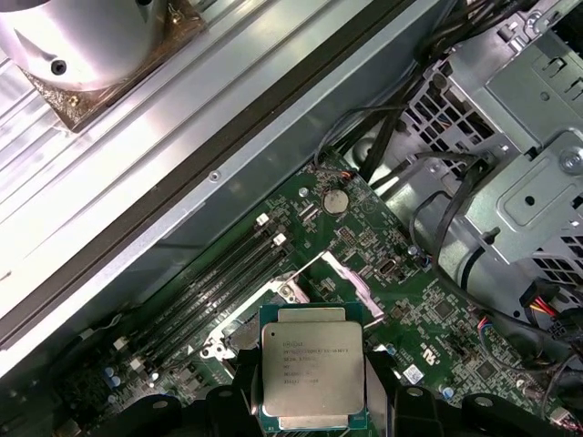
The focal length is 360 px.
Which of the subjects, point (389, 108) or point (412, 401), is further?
point (389, 108)

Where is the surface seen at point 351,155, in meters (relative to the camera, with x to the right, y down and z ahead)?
(0.052, -0.060, 0.315)

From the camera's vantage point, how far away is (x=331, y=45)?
0.153 meters

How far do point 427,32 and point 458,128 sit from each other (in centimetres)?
7.1

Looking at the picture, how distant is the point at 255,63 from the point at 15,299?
0.299m

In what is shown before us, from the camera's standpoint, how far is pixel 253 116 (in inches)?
5.96

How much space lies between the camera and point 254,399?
0.121 meters

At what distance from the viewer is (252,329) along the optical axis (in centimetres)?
29.0

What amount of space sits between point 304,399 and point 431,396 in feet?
0.183

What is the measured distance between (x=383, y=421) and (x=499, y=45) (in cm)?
22.5

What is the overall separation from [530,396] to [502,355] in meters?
0.038

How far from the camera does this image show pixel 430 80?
24.1 cm

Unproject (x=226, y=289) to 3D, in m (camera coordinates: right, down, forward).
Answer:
(-0.053, 0.054, 0.293)

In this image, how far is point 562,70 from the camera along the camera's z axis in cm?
21.7

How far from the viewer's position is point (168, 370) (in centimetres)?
29.0

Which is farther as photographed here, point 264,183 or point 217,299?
point 217,299

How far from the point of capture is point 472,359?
287mm

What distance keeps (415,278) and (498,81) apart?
0.153 metres

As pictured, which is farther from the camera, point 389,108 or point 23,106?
point 23,106

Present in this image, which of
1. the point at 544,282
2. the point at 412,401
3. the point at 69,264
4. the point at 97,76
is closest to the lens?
the point at 412,401

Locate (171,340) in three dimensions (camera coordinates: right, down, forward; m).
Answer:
(-0.098, 0.095, 0.292)

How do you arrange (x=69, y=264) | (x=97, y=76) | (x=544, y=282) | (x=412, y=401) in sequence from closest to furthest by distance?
(x=412, y=401) → (x=69, y=264) → (x=544, y=282) → (x=97, y=76)

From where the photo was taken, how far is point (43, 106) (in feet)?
1.060
